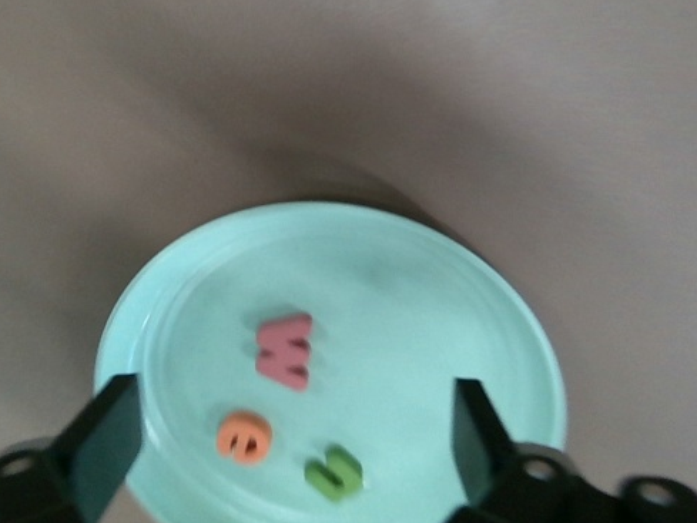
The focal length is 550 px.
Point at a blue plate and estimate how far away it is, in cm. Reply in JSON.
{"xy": [412, 312], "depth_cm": 23.7}
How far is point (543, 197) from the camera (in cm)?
22.2
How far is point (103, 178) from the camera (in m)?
0.236
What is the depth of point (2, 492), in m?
0.099
